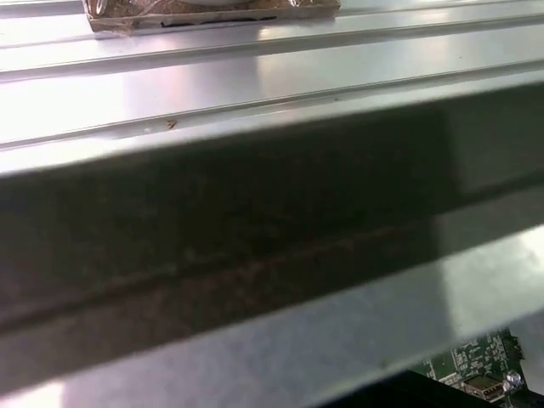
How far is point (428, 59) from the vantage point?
231 mm

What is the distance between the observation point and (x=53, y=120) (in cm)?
17.4

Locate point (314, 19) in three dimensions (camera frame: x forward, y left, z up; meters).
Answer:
(0.222, -0.029, 0.126)

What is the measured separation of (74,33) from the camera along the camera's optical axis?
187 millimetres

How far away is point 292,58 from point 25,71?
0.494 feet

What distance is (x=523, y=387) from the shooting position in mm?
197

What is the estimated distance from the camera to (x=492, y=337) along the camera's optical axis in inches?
7.85

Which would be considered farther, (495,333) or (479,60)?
(479,60)

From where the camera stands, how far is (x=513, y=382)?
7.75 inches

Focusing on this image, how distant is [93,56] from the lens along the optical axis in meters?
0.187

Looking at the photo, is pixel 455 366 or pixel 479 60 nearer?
pixel 455 366

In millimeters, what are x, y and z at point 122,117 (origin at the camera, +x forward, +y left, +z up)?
(183, 81, 50)

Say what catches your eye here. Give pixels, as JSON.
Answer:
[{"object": "case wall", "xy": [256, 221]}]

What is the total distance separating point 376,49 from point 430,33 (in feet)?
0.156

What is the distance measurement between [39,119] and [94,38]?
0.186ft

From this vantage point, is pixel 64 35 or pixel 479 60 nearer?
pixel 64 35

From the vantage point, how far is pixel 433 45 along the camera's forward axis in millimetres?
235
